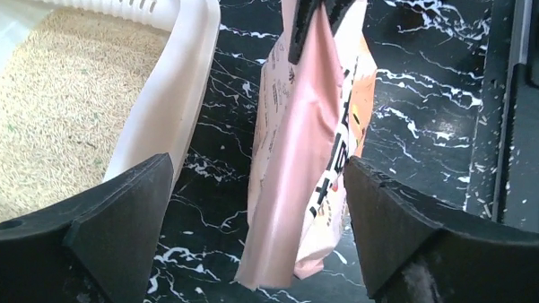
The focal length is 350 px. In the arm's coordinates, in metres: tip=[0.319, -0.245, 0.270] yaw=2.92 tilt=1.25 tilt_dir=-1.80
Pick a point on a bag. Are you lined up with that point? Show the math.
Bag: pixel (308, 125)
Spot straight below the gripper: (252, 223)
Offset right in the image ≈ 0.017 m
Offset up in the image ≈ 0.004 m
Image right, in the arm's axes = (cos(yaw), sin(yaw)) = (cos(2.92), sin(2.92)) = (-0.976, 0.220)
Image up, in the arm's axes = (-sin(yaw), cos(yaw)) = (-0.220, -0.976)
Move = offset right × image right + offset up × image up = 0.017 × (-0.976, 0.220) + 0.004 × (-0.220, -0.976) = (-0.017, 0.000) m
Target = tip + move = (0.319, -0.245) + (-0.017, 0.000) = (0.302, -0.245) m
Length of the move = √((-0.017)² + 0.000²) = 0.017 m
Lined up (within 0.02 m)? 0.017 < 0.02, so yes
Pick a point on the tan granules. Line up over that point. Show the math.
Tan granules: pixel (53, 116)
Spot straight below the gripper: (252, 223)
Offset right in the image ≈ -0.229 m
Offset up in the image ≈ 0.109 m
Image right, in the arm's axes = (cos(yaw), sin(yaw)) = (cos(2.92), sin(2.92)) = (-0.976, 0.220)
Image up, in the arm's axes = (-sin(yaw), cos(yaw)) = (-0.220, -0.976)
Move = offset right × image right + offset up × image up = -0.229 × (-0.976, 0.220) + 0.109 × (-0.220, -0.976) = (0.200, -0.157) m
Target = tip + move = (0.319, -0.245) + (0.200, -0.157) = (0.519, -0.402) m
Length of the move = √(0.200² + (-0.157)²) = 0.254 m
Lined up before the move (within 0.02 m)? 0.254 ≥ 0.02, so no
